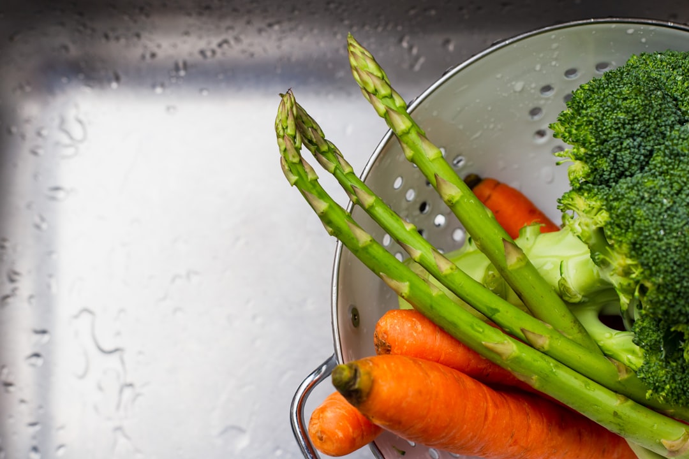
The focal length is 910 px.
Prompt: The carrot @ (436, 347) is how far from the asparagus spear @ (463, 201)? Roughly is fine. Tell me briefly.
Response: Estimated: 7 cm.

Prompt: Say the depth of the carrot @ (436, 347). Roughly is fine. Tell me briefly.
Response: It's roughly 39 cm from the lens.

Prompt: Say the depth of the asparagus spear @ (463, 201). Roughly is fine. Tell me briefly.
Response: Approximately 37 cm.

